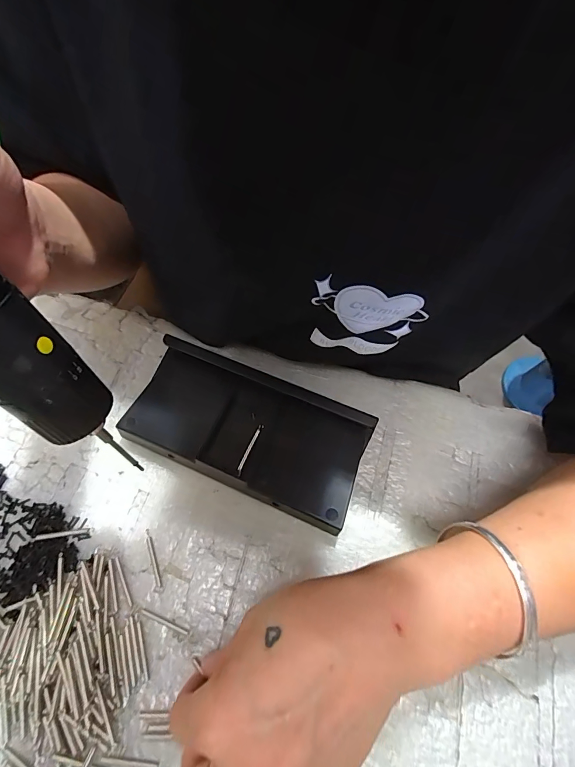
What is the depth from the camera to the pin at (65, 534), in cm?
24.5
